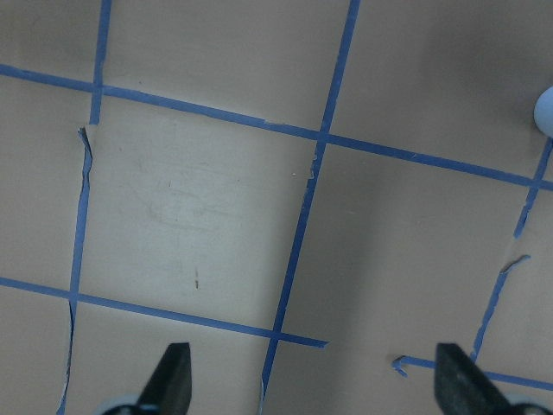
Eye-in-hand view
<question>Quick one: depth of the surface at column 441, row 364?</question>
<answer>~13.9 centimeters</answer>
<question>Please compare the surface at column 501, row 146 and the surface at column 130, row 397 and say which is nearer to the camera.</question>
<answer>the surface at column 501, row 146</answer>
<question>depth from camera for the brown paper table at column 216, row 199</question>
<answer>~44.2 centimeters</answer>
